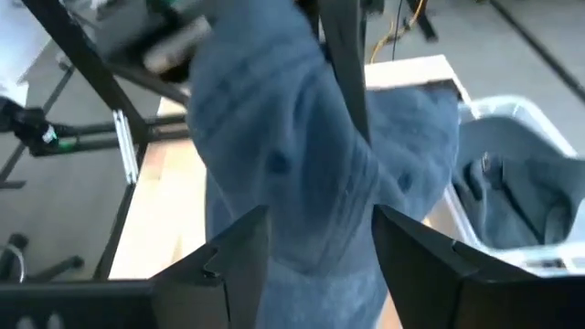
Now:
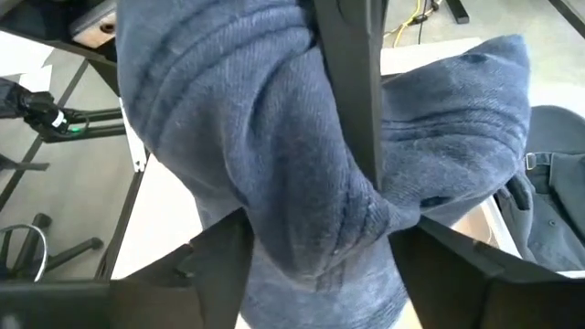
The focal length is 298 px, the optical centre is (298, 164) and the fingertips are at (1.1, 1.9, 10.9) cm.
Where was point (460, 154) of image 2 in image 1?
[415, 148]
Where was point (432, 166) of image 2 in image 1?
[400, 153]
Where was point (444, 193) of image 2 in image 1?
[408, 171]
